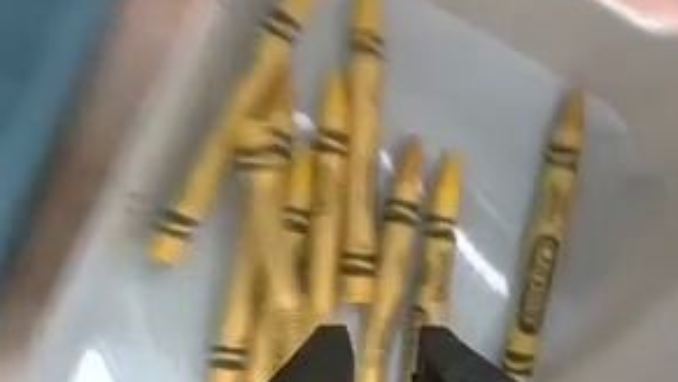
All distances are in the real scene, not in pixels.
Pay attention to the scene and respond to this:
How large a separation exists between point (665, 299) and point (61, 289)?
159 millimetres

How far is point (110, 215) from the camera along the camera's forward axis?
209 millimetres

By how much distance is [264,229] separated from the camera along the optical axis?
0.211 metres

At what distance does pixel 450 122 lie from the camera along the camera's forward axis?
0.725 feet

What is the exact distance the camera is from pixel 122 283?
0.690 ft

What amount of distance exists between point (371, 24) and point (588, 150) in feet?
0.237

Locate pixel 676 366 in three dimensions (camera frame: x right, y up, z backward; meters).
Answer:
(0.076, -0.040, -0.170)

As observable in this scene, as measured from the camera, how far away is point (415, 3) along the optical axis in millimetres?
218

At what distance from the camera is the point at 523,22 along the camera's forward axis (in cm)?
20.3

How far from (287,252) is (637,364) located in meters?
0.095

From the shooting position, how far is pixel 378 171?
8.58 inches

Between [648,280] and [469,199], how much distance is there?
5.4 centimetres

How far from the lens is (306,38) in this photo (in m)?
0.215

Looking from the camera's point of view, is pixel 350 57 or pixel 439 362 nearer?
pixel 439 362

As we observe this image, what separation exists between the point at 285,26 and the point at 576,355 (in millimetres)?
121

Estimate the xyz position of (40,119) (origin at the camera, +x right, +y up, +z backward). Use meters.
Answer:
(-0.080, 0.019, -0.203)

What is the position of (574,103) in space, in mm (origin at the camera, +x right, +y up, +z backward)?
(68, 25, -221)

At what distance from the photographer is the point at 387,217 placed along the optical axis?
0.712 ft

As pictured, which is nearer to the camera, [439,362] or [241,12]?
[439,362]

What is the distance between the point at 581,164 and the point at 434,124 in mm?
44

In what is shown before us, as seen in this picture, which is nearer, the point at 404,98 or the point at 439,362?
the point at 439,362
